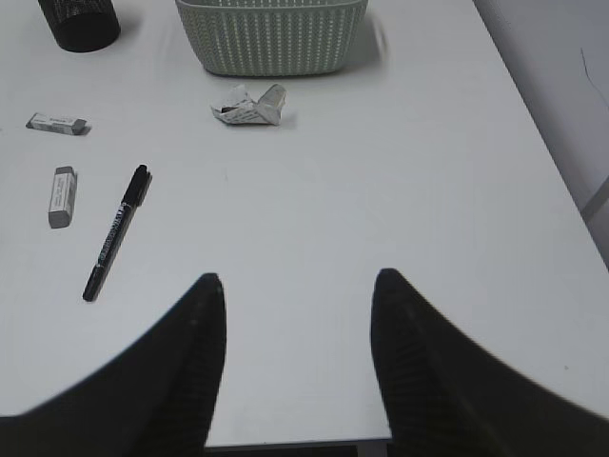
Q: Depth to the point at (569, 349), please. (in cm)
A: 34 centimeters.
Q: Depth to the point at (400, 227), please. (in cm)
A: 40 centimeters.
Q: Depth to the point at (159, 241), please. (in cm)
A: 39 centimeters.
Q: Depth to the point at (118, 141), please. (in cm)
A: 46 centimeters.
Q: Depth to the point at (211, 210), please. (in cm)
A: 41 centimeters.
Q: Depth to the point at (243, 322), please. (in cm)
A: 35 centimeters.
